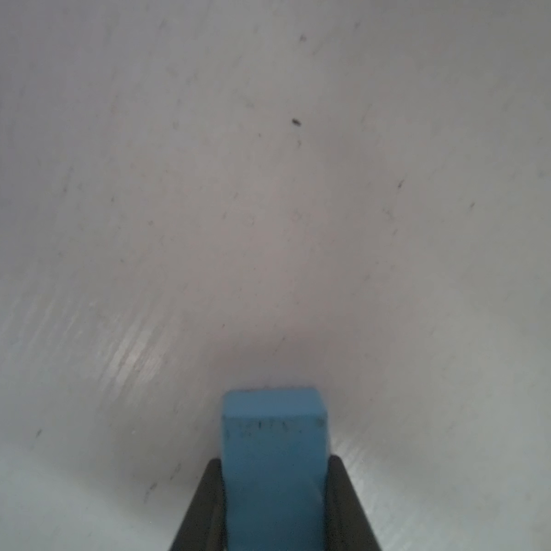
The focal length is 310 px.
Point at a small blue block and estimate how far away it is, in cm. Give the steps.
Position in the image: (275, 439)
Endpoints: (222, 469), (326, 469)
Apparent span = 326 − 222 = 104 px
Physical span ≈ 2.6 cm
Distance = focal length × physical span ÷ apparent span = 310 × 2.6 ÷ 104 = 7.8 cm
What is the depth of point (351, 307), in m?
0.09
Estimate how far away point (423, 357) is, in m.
0.09
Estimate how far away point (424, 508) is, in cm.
10.0
